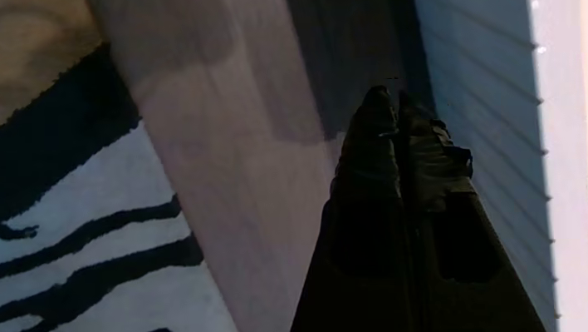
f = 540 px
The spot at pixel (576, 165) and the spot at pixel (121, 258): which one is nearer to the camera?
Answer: spot at pixel (576, 165)
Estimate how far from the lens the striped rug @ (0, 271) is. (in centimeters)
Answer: 65.4
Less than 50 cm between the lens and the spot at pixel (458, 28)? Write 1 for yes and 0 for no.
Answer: 1
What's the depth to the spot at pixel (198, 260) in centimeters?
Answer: 68.0
